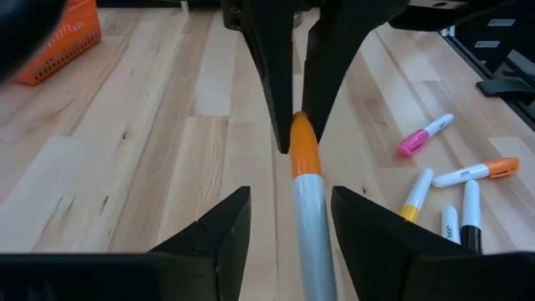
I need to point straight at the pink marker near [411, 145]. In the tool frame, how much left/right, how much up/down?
Right 123 mm, down 25 mm
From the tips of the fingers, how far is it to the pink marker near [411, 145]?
192 mm
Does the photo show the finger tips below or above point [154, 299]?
Above
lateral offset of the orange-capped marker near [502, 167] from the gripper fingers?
Right 195 mm
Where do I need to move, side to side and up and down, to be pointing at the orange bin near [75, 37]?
Left 267 mm, up 78 mm
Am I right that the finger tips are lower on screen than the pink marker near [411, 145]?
Yes
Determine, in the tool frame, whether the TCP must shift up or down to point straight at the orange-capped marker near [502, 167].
Down
